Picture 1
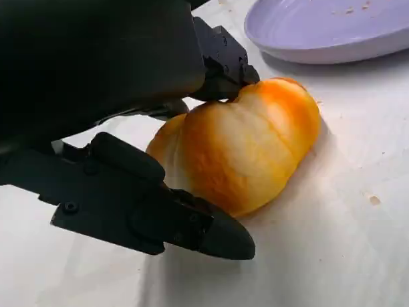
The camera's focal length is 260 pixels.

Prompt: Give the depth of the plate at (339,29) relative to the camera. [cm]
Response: Approximately 21.2 centimetres

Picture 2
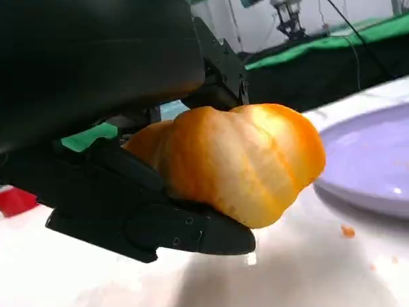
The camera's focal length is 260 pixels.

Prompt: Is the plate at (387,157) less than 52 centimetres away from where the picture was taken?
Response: Yes

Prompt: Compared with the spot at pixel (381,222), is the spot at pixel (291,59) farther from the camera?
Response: Yes

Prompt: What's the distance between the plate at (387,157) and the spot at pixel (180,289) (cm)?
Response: Approximately 21.9 centimetres

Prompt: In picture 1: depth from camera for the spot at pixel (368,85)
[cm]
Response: Approximately 16.4 centimetres

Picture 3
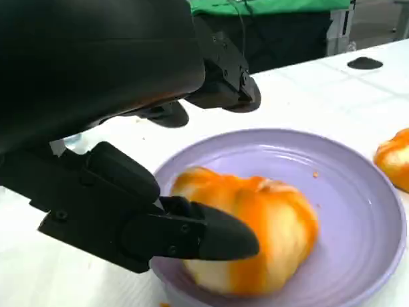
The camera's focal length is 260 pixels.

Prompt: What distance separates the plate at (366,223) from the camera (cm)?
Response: Approximately 19.5 centimetres

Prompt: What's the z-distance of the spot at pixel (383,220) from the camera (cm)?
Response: Approximately 18.7 centimetres

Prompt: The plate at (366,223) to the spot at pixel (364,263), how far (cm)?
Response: Approximately 3.7 centimetres

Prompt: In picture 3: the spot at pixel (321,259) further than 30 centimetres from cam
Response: No

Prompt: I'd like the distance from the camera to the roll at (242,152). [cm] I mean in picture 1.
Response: Approximately 12.1 centimetres

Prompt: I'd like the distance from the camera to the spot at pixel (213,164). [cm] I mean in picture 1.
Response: Approximately 12.1 centimetres

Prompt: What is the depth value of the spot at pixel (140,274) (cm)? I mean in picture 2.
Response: Approximately 20.8 centimetres

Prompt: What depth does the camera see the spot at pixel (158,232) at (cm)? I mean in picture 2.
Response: Approximately 9.2 centimetres

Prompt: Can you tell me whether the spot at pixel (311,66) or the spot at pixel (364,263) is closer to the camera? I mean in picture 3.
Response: The spot at pixel (364,263)

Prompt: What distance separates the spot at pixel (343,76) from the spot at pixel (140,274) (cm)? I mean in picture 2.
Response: Approximately 76.0 centimetres

